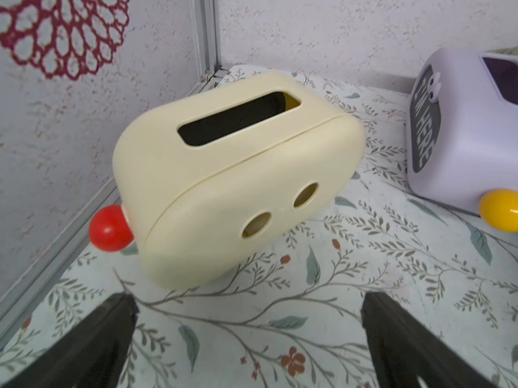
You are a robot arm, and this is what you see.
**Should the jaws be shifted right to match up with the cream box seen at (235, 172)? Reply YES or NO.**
NO

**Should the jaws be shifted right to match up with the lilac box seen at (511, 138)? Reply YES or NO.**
YES

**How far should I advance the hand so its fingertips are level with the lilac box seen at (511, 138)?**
About 108 millimeters

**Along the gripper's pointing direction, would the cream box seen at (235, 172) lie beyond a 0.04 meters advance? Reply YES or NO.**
YES

